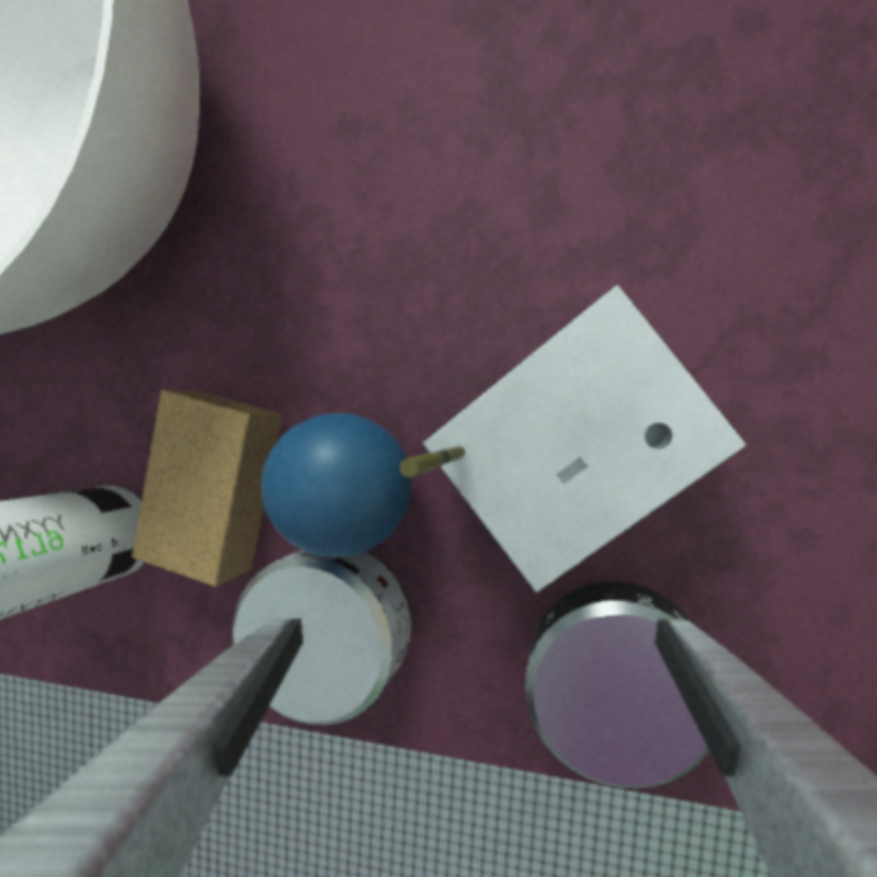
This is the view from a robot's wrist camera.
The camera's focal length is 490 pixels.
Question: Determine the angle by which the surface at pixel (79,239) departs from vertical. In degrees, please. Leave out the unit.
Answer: 8

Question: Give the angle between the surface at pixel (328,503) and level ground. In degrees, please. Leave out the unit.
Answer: 21

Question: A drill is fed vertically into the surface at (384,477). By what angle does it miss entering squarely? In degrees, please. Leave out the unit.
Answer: 63

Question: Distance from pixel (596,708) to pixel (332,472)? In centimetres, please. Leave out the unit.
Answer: 15

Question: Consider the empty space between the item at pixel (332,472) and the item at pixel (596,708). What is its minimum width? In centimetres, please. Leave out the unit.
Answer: 8

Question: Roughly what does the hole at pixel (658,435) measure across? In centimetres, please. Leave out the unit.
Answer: 1

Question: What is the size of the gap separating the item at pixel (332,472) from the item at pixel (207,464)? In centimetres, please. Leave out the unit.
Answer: 2

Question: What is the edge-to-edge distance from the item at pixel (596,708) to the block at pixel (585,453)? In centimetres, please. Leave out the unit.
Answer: 2

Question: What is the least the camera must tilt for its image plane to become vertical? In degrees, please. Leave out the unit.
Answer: 74

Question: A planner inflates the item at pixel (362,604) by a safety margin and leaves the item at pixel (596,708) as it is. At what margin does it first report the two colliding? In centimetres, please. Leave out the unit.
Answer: 6

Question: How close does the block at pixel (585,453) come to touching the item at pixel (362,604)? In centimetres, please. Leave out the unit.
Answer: 7

